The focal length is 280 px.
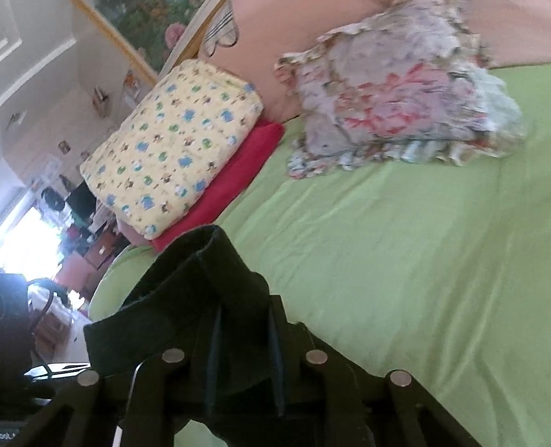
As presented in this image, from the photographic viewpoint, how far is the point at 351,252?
342 millimetres

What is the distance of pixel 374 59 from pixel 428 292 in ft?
1.102

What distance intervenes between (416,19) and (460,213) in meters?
0.277

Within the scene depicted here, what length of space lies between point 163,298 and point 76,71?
304.1 cm

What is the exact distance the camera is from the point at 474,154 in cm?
29.3

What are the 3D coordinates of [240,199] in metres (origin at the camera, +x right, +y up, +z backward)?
(-0.083, 0.056, -0.657)

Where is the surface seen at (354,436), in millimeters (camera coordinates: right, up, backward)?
(20, -48, -48)

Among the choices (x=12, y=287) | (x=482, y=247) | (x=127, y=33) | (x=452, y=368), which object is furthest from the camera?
(x=127, y=33)

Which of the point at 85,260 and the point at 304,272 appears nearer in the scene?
the point at 304,272

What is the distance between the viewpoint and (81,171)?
683mm

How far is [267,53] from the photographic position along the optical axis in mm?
569

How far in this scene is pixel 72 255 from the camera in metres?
2.175

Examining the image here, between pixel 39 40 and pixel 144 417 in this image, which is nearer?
pixel 144 417

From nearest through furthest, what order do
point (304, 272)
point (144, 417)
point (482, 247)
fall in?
point (144, 417) < point (482, 247) < point (304, 272)

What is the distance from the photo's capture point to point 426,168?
346 millimetres

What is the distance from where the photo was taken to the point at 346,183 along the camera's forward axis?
0.443 metres

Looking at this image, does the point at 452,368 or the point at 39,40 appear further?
the point at 39,40

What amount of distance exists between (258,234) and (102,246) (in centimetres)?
247.6

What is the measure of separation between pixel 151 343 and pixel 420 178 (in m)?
0.362

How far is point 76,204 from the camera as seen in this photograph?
93.64 inches

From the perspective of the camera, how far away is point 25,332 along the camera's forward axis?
13.0 centimetres

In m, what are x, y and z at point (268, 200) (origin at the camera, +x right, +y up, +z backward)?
(-0.013, 0.045, -0.557)

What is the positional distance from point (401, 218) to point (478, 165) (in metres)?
0.131
